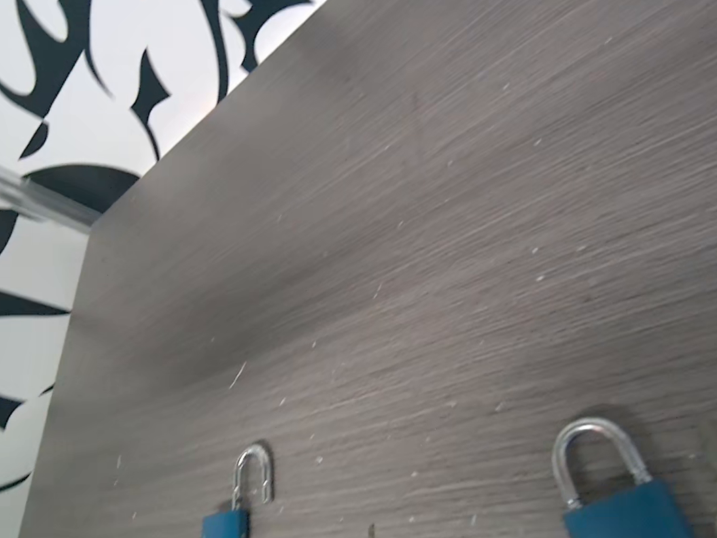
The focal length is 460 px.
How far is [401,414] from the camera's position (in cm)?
23.9

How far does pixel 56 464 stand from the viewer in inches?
21.08

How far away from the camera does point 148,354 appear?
0.471 m

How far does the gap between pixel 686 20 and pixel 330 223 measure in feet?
0.742

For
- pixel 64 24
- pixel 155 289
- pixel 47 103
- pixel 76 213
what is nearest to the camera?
pixel 155 289

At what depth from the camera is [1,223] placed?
2.383 ft

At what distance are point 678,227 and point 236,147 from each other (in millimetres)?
418

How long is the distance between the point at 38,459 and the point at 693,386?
702 millimetres

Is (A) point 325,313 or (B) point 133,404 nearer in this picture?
(A) point 325,313

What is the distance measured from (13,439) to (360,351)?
24.66 inches

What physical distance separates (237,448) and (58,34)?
1.655 ft

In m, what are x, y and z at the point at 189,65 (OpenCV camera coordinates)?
(-0.204, -0.227, 0.585)

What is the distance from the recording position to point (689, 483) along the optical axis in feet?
0.488

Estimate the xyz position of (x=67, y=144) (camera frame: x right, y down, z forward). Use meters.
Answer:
(-0.416, -0.163, 0.689)

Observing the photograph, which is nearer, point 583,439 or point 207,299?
point 583,439

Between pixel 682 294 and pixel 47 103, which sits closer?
pixel 682 294

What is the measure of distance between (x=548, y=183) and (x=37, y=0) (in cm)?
57.2

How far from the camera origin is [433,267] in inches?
10.27

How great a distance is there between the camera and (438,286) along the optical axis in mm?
253

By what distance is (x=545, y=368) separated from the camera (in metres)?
0.197

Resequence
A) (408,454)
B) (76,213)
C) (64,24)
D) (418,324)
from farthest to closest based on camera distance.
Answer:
1. (76,213)
2. (64,24)
3. (418,324)
4. (408,454)

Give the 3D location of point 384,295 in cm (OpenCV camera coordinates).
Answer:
(1.6, 1.7, 27.8)

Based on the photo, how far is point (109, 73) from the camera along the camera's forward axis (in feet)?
1.948
